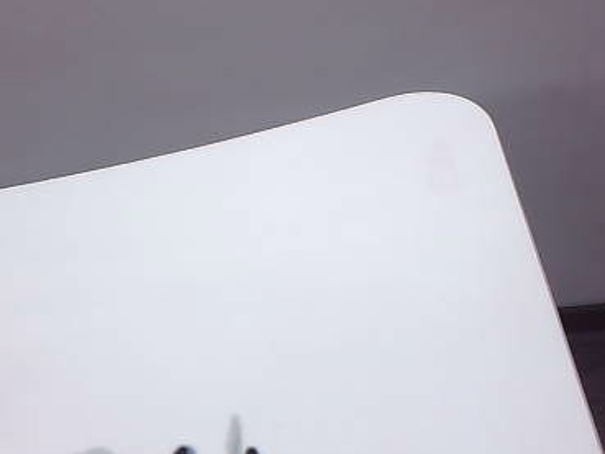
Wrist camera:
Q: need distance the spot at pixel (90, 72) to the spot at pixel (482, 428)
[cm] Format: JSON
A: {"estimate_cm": 66.6}
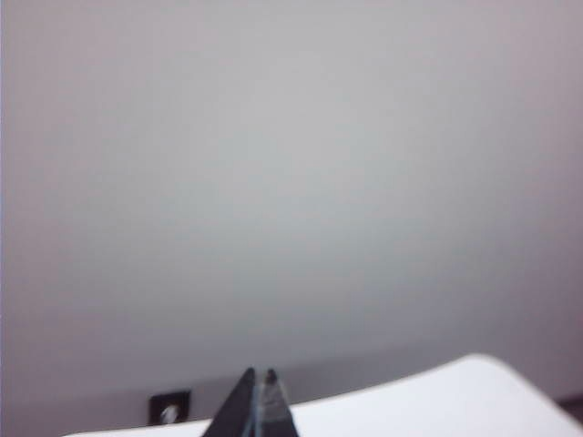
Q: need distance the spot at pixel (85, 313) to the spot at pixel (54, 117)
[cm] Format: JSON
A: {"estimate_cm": 36.4}
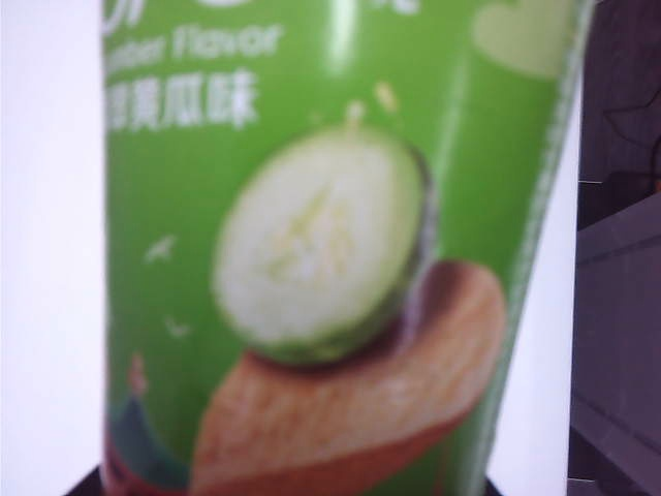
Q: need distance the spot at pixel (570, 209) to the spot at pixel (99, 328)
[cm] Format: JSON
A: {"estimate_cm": 31.5}
